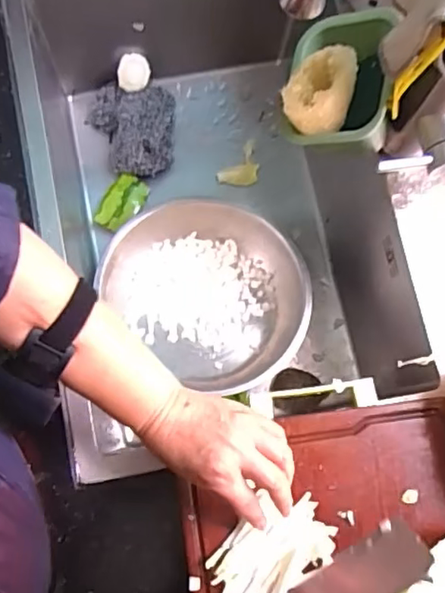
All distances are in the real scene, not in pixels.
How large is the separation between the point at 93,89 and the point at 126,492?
589 millimetres

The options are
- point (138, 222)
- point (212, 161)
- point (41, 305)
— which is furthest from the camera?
point (212, 161)

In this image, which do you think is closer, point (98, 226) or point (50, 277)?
point (50, 277)

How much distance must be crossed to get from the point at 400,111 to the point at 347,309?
1.087 ft

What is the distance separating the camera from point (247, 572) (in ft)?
1.612

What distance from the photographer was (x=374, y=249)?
820mm

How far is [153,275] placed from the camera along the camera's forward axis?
2.646 ft

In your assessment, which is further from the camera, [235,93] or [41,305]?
[235,93]

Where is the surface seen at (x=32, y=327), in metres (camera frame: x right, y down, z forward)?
(-0.137, 0.023, 0.409)

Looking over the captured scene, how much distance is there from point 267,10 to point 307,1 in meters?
0.509

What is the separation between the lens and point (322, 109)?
1.890ft

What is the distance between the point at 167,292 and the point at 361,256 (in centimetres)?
27.6

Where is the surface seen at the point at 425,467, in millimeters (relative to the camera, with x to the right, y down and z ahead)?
(190, 162, 543)

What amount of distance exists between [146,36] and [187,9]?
64 millimetres

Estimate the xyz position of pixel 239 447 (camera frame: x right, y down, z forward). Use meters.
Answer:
(0.013, 0.120, 0.449)

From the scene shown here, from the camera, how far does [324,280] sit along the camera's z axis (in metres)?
0.827

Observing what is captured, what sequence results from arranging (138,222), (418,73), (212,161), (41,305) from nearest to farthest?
(41,305), (418,73), (138,222), (212,161)

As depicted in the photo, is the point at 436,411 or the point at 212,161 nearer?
the point at 436,411

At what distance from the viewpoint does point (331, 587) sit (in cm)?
42.5

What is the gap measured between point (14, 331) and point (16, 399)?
0.071 m

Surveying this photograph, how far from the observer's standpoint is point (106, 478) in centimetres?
54.5

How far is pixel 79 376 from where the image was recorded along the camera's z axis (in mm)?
431

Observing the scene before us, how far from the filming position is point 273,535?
0.496 m
